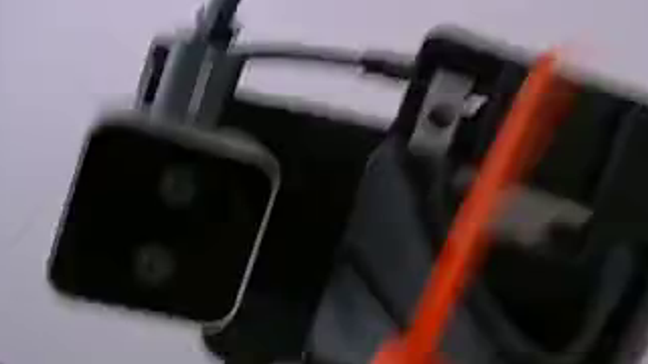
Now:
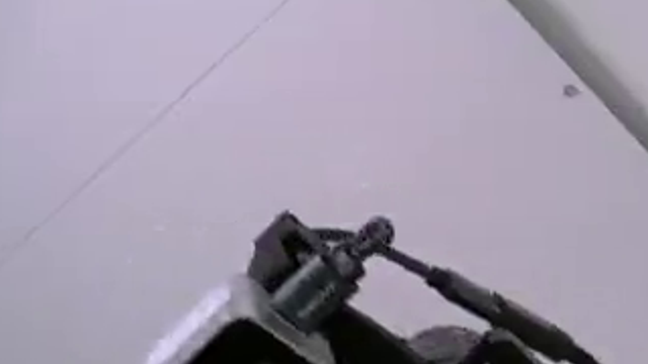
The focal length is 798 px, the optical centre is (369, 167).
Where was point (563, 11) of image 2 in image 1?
out of view
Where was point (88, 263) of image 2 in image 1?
hidden
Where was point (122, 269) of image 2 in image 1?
hidden
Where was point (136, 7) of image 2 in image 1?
out of view
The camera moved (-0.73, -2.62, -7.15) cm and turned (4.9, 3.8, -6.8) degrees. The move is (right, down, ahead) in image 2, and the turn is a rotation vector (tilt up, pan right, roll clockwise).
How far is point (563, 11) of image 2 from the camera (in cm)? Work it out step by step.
In image 1: out of view, so can't triangulate
Depth ~ 91.6 cm
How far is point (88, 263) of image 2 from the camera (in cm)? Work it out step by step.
In image 1: hidden, so can't triangulate
Depth ~ 86.7 cm
